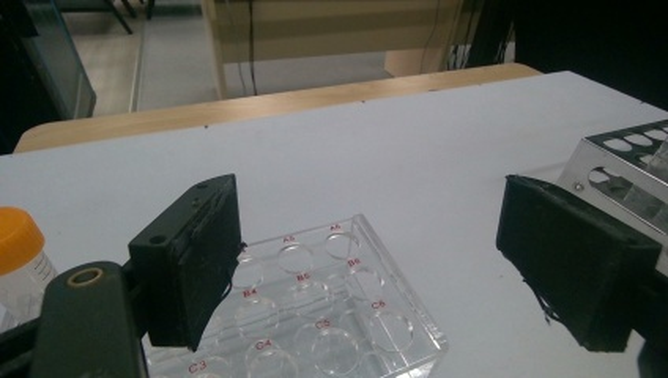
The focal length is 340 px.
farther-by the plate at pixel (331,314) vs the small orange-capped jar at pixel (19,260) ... 40 mm
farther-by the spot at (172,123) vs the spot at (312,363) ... 297 mm
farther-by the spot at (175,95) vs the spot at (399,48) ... 315 mm
